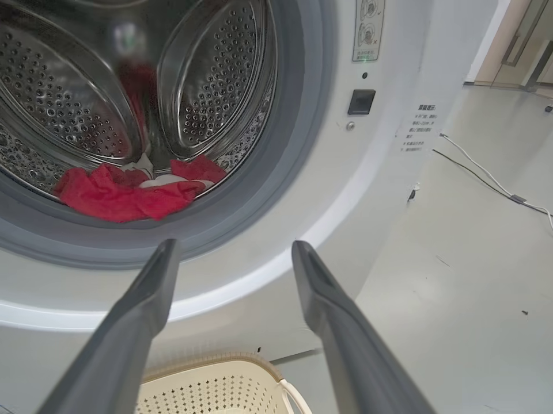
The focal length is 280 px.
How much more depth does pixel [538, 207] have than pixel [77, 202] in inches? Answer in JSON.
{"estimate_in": 34.7}

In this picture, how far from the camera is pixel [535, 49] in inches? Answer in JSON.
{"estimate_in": 114.5}

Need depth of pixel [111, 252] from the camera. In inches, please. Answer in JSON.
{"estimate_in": 9.8}

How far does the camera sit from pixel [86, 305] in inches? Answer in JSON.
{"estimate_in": 10.7}

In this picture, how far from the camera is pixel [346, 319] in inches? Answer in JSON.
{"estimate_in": 2.7}

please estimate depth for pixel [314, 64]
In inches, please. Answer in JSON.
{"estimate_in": 8.2}

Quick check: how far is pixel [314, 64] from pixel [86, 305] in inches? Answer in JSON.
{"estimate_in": 12.3}

